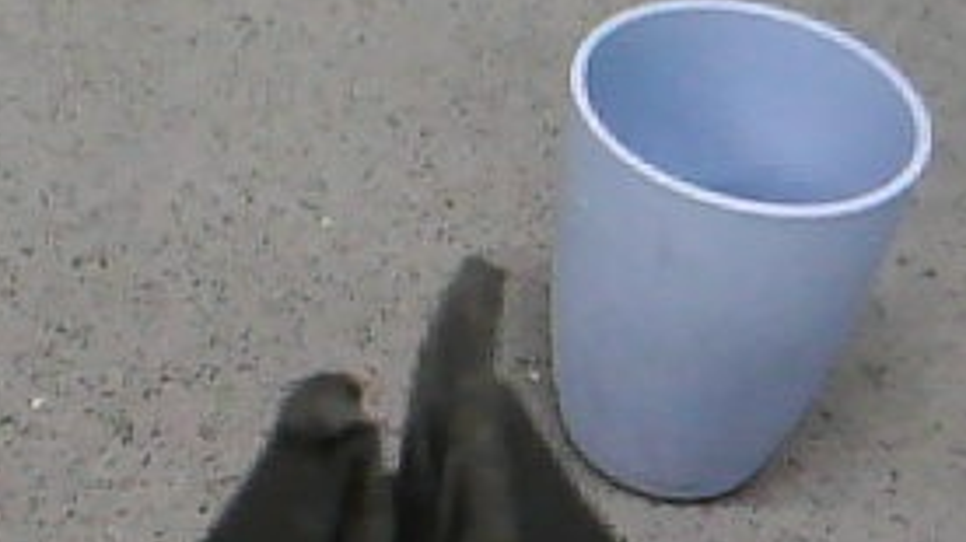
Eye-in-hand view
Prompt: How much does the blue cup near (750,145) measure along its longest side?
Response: 11.7 cm

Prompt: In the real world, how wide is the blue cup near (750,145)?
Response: 6.9 cm

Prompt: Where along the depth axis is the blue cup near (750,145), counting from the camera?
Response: 42.0 cm

